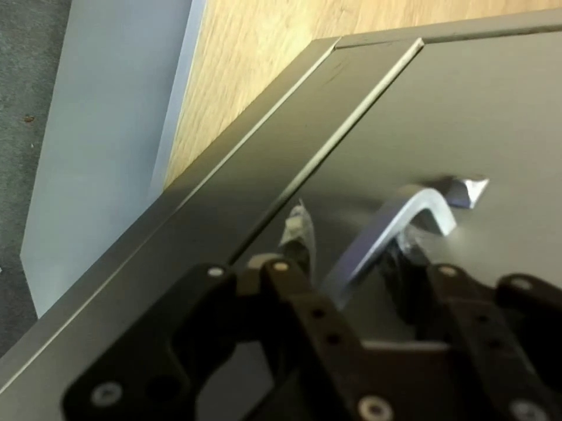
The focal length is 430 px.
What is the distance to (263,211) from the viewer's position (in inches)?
9.99

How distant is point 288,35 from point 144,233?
0.213 m

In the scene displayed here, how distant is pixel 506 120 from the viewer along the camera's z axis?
20.5 centimetres

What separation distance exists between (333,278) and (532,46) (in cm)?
17.6

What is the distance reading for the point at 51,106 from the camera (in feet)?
3.415

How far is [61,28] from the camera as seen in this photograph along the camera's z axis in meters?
1.014

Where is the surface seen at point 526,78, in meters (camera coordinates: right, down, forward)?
(0.119, -0.064, 0.216)

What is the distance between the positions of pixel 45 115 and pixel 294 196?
3.315 feet

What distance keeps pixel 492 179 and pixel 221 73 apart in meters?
0.236

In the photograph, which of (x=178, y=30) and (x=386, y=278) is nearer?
(x=386, y=278)

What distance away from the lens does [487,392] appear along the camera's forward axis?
3.00 inches

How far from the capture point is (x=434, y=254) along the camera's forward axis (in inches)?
6.93

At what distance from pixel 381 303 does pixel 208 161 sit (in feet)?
0.675

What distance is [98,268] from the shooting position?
0.307 meters

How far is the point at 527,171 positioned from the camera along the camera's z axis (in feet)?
0.592

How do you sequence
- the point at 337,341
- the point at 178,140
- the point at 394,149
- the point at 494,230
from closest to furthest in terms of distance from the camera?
the point at 337,341, the point at 494,230, the point at 394,149, the point at 178,140

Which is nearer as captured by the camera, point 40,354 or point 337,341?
point 337,341

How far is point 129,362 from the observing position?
0.085m

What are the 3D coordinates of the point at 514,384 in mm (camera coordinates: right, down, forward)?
(40, 30, 77)

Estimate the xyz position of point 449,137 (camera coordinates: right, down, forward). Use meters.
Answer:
(0.083, -0.036, 0.217)

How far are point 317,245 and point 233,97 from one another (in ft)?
0.639

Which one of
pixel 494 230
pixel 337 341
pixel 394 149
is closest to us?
pixel 337 341
